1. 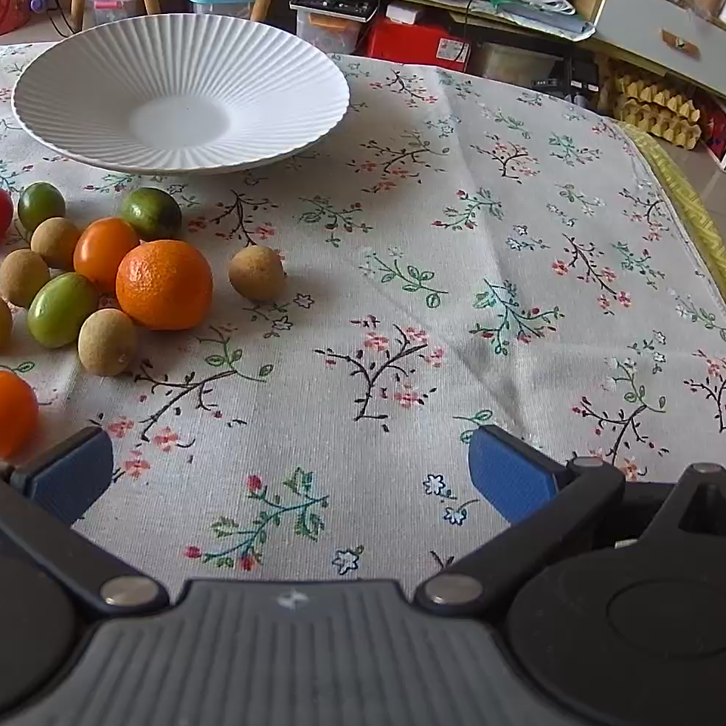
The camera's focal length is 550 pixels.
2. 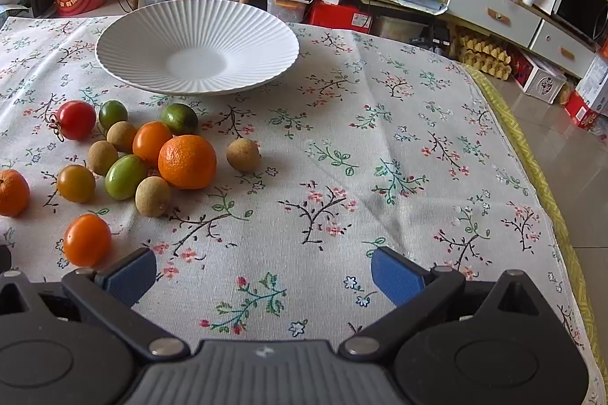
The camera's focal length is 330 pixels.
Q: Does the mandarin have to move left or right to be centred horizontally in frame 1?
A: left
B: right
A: B
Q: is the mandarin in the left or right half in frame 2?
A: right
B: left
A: B
